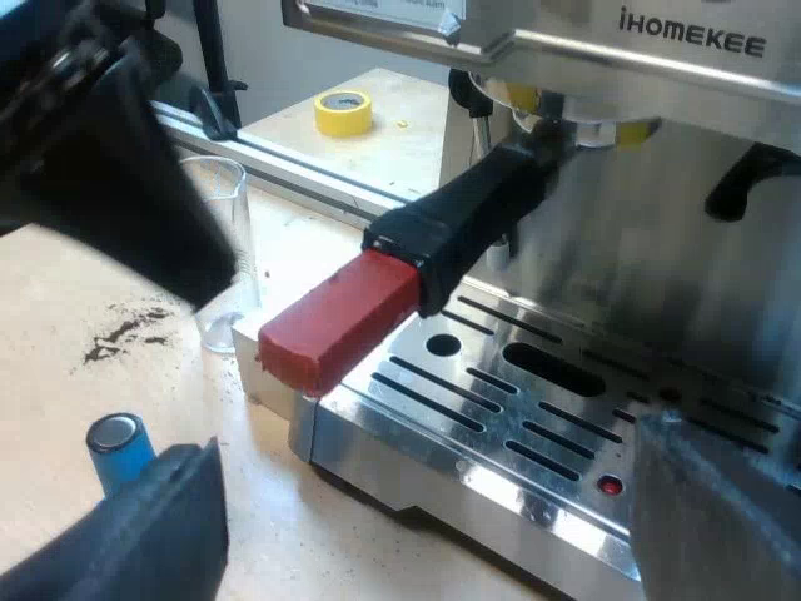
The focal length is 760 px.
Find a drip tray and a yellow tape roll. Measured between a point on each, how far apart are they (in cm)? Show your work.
Drip tray: pixel (501, 413), depth ≈ 36.3 cm
Yellow tape roll: pixel (342, 113), depth ≈ 72.1 cm
Difference in the image plane ≈ 26.0 cm
Depth difference = 72.1 - 36.3 = 35.8 cm
Total distance = √(difference in the image plane² + depth difference²) = √(26.0² + 35.8²) = 44.2 cm
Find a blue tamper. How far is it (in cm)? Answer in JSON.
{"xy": [119, 451], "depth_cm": 33.3}
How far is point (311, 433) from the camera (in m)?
0.39
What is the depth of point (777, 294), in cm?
34.6
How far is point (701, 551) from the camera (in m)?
0.09
